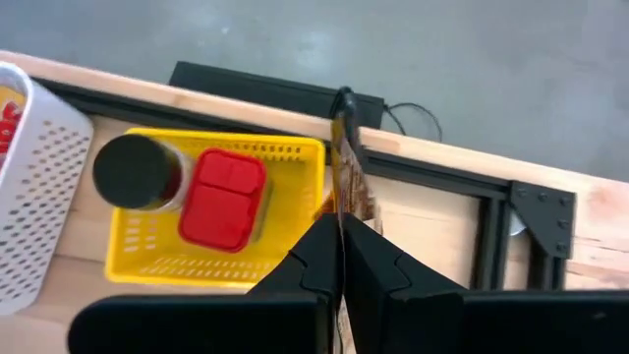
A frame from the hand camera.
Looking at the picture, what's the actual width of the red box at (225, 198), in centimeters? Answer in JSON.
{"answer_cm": 4.7}
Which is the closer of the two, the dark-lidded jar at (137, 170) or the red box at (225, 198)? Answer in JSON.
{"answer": "dark-lidded jar"}
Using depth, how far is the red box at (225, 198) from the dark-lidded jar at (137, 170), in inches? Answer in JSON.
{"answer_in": 2.2}
